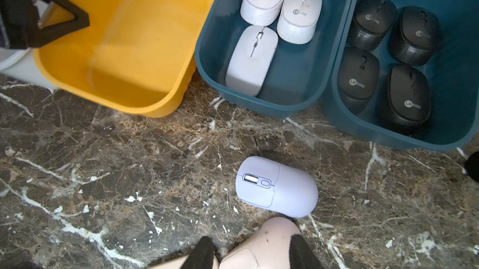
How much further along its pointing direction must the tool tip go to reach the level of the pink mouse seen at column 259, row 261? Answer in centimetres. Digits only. 7
